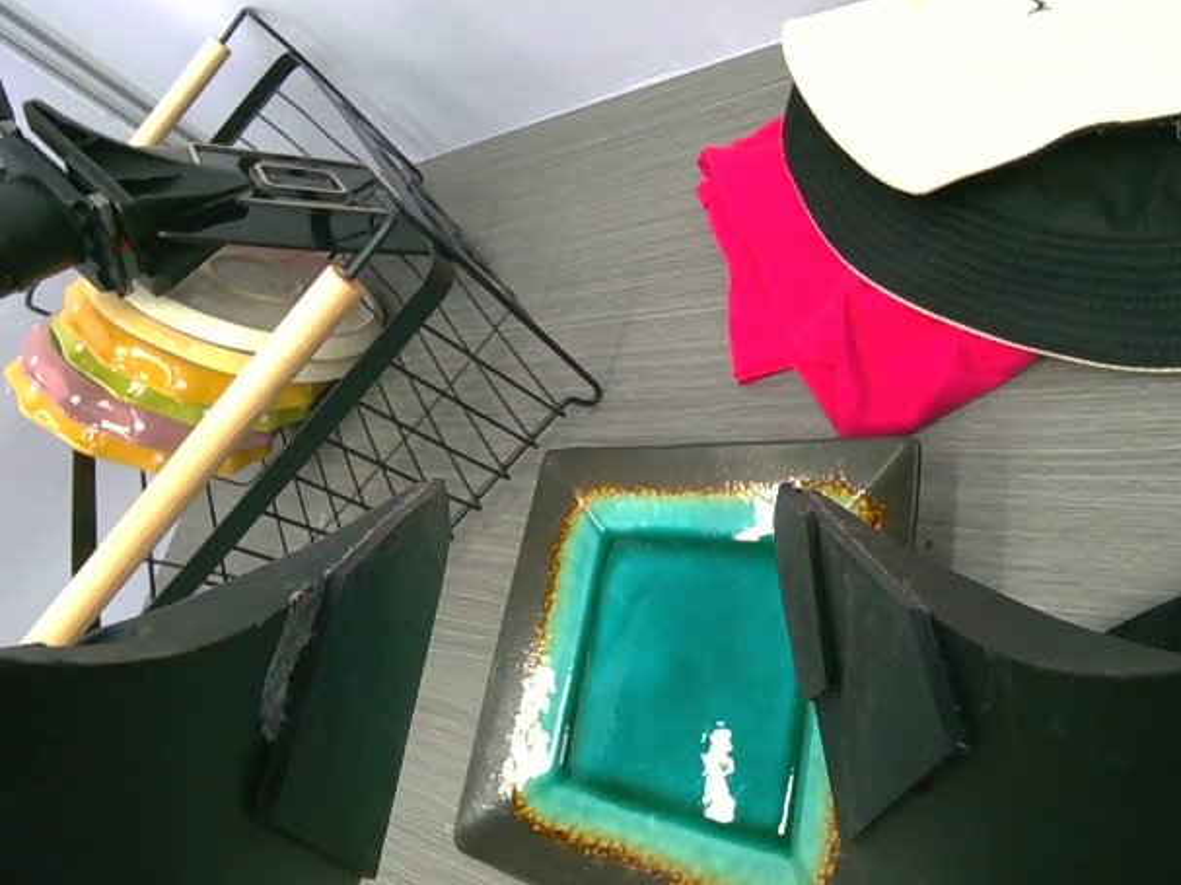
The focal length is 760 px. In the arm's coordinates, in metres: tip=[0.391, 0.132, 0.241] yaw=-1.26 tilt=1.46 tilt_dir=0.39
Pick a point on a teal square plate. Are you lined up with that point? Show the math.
Teal square plate: pixel (650, 747)
Where the gripper would land if lowered vertically: (926, 705)
Error right in the image: about -0.115 m
Error up in the image: about -0.009 m
Image right, in the arm's axes = (cos(yaw), sin(yaw)) = (cos(-1.26), sin(-1.26)) = (0.306, -0.952)
Image up, in the arm's axes = (-sin(yaw), cos(yaw)) = (0.952, 0.306)
Move = error right * image right + error up * image up = -0.115 * (0.306, -0.952) + (-0.009) * (0.952, 0.306) = (-0.044, 0.107) m
Target = tip + move = (0.391, 0.132) + (-0.044, 0.107) = (0.347, 0.239) m
Distance to move = sqrt((-0.044)^2 + 0.107^2) = 0.116 m
Lined up (within 0.02 m)? 0.116 >= 0.02, so no
